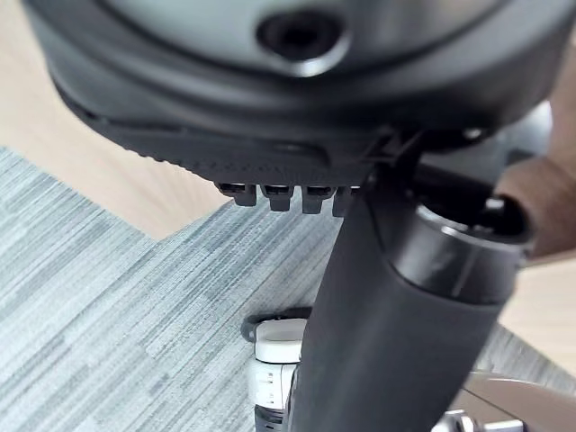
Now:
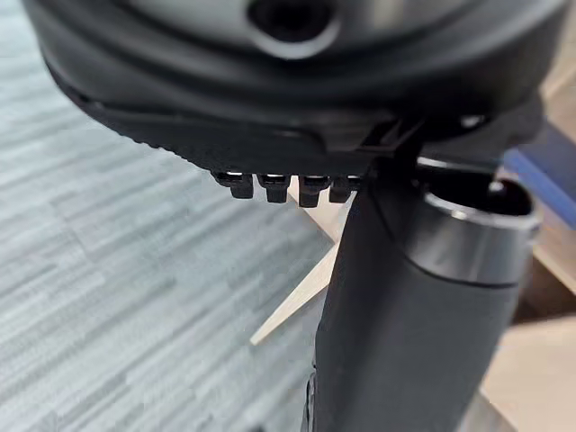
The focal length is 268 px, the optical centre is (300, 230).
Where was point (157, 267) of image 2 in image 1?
[73, 204]
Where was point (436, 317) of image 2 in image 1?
moved
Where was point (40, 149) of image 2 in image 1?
out of view
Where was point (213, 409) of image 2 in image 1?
[158, 362]
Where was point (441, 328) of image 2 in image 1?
moved
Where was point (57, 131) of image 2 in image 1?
out of view
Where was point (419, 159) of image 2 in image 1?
moved
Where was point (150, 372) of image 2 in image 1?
[79, 325]
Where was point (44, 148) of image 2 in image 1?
out of view
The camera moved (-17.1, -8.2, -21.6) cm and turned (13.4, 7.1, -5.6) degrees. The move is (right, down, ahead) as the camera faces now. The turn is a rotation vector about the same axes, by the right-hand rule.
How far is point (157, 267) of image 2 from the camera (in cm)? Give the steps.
Same point in image 1: (73, 204)
Lens distortion: small
Corrected for the turn = (73, 204) rotated by (-13.4, -7.1, 5.6) degrees = (12, 241)
Disparity in x = 12 - 157 = -145 px
Pixels from centre = 12 - 300 = -288 px
Depth = (focal length * move right - pixels from centre * move ahead) / disparity = (268 * (-17.1) - (-288) * (-21.6)) / (-145) = (-4582.8 - 6220.8) / (-145) = -10803.6 / (-145) = 74.5 cm
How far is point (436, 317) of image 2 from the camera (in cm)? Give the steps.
Same point in image 1: it moved, so can't triangulate
Depth: about 4.7 cm
